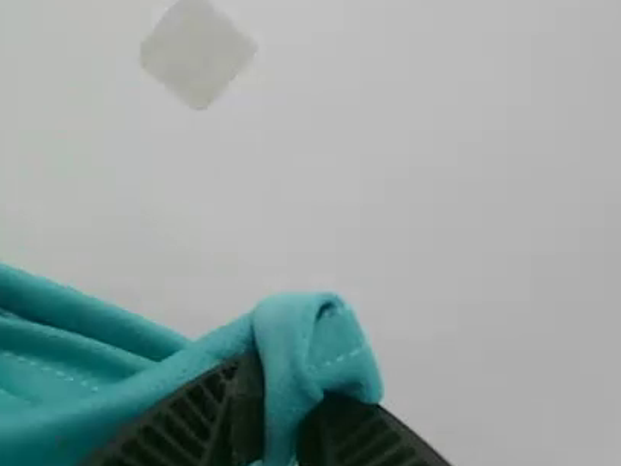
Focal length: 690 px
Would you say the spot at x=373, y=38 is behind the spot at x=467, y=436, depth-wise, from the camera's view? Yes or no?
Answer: No
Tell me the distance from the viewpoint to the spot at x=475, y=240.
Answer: Approx. 52.9 cm
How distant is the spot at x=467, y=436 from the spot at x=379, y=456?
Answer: Approx. 50.7 cm
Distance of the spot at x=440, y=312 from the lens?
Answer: Approx. 54.2 cm
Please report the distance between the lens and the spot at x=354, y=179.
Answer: Approx. 50.9 cm
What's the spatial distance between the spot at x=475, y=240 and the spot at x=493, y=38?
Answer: Approx. 14.9 cm
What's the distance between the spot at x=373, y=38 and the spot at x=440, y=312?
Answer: Approx. 21.5 cm
